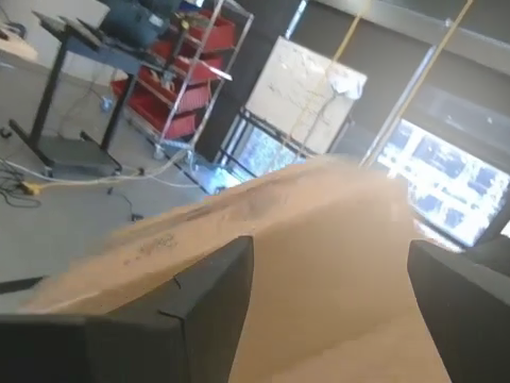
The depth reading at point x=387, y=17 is 2.88 m.
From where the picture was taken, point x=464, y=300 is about 0.07 m away.
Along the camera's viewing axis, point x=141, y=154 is 3.51 m out.
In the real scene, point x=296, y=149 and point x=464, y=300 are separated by 3.20 m, point to point.
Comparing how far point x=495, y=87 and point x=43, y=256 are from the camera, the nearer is point x=43, y=256.
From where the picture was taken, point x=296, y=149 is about 3.23 m away.
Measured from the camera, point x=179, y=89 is 3.42 m away.
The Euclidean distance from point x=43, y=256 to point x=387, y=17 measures 3.05 m.
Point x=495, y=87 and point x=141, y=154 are 3.19 m apart.
